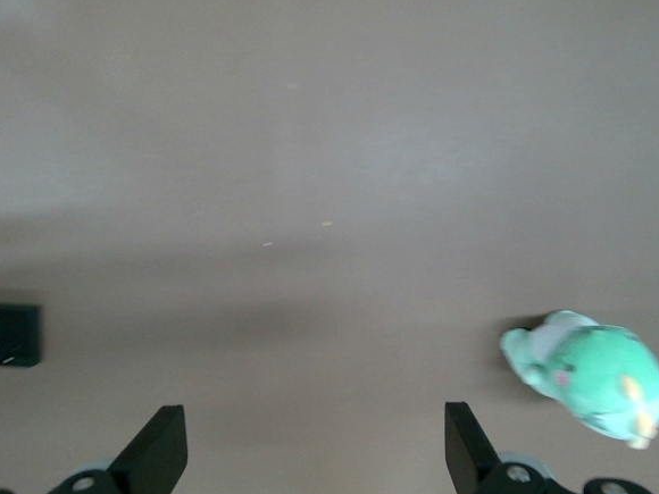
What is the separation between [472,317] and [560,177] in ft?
0.697

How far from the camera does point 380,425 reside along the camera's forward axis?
603mm

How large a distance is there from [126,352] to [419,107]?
0.506 metres

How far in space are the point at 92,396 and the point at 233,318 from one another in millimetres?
231

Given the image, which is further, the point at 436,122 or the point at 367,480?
the point at 367,480

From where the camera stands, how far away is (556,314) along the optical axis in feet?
1.855

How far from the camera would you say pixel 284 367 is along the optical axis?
59.7 cm

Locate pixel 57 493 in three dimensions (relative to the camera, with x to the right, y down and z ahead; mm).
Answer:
(-62, 57, 102)

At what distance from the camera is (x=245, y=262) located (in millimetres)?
581

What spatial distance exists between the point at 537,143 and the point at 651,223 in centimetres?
18.4

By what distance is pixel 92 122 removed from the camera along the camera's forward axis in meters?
0.564

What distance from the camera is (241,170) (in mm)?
565

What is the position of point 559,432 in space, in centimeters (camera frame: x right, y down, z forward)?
(32.0, 25.8, 59.4)

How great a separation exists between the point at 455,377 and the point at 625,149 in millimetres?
368

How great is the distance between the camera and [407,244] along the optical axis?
56.9 cm

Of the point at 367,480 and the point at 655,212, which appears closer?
the point at 655,212

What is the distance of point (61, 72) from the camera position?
55.7 centimetres

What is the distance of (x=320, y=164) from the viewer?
0.560m

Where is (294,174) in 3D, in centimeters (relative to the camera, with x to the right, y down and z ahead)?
(-4.4, -9.3, 56.3)

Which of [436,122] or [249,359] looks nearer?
[436,122]

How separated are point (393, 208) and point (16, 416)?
59.6 cm
